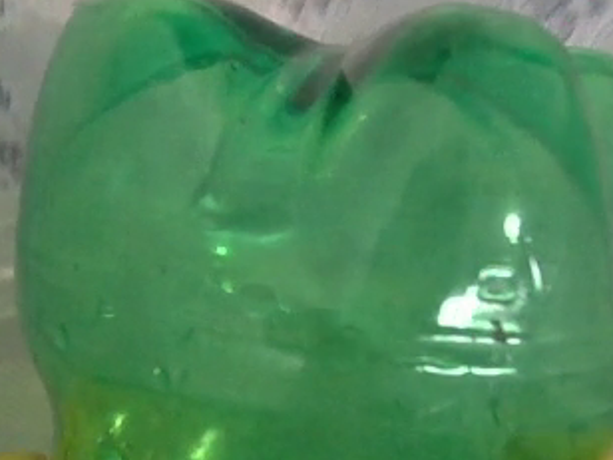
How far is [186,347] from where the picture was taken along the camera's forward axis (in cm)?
6.8

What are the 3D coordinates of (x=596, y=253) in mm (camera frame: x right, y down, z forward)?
(26, 2, 73)

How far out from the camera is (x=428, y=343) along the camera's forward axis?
0.07m

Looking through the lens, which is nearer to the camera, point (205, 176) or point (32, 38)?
point (205, 176)

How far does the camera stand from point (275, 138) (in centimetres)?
7.1

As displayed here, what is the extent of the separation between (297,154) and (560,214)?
24 mm

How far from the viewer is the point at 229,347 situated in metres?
0.07

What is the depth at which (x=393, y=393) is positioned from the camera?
0.07m

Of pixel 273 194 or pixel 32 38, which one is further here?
pixel 32 38

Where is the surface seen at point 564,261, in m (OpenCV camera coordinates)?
(0.023, 0.003, 0.071)

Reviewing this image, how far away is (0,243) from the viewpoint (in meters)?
0.23

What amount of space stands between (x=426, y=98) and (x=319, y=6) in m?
0.26

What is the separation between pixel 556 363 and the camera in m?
0.07

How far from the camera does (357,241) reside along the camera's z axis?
0.07 metres

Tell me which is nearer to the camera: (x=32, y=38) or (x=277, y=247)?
(x=277, y=247)

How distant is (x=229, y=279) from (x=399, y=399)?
0.02 metres

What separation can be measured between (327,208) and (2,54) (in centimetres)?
26.8

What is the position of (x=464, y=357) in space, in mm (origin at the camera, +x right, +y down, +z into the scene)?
(13, 11, 68)

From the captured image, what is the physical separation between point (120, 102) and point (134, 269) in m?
0.02

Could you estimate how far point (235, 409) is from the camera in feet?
0.22
